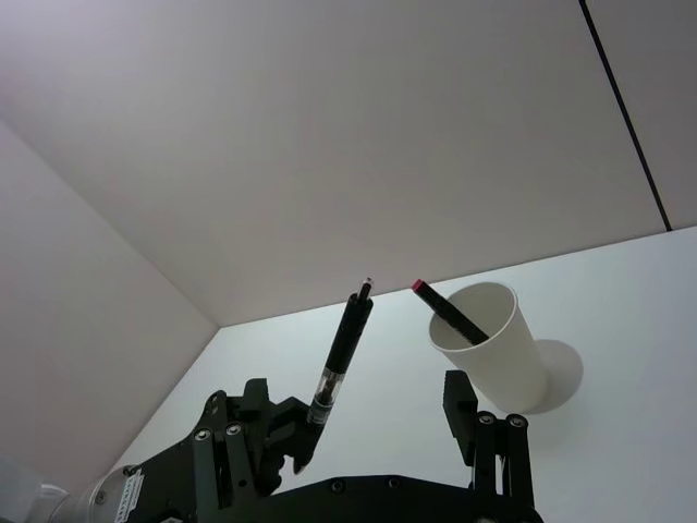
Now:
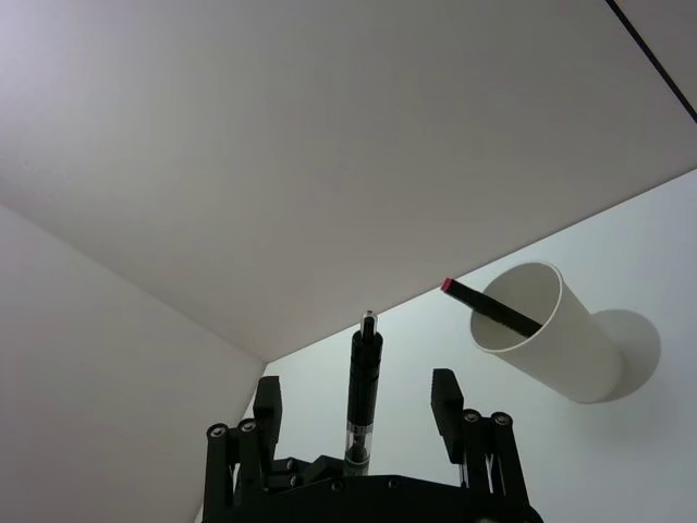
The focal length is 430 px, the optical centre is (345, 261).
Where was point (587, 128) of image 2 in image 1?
[565, 176]
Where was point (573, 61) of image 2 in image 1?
[567, 116]
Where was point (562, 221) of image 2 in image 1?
[525, 253]
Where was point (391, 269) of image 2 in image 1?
[362, 262]
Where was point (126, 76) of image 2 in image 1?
[154, 19]
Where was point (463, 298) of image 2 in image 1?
[430, 300]
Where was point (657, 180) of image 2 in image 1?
[611, 235]
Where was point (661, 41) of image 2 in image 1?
[640, 119]
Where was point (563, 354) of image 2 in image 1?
[502, 365]
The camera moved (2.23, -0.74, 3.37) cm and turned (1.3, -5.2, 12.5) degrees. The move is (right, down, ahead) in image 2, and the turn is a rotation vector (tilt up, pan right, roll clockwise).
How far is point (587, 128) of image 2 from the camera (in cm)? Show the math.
In image 1: (565, 176)
Lens distortion: small
Corrected for the turn = (565, 176) rotated by (-1.3, 5.2, -12.5) degrees = (591, 130)
Parallax in x = 591 - 587 = 4 px, too small to triangulate
Depth by eye: about 42.8 cm
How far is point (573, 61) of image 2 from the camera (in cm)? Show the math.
In image 1: (567, 116)
Lens distortion: small
Corrected for the turn = (567, 116) rotated by (-1.3, 5.2, -12.5) degrees = (578, 69)
Parallax in y = 69 - 61 = 8 px, too small to triangulate
Depth by eye: about 38.7 cm
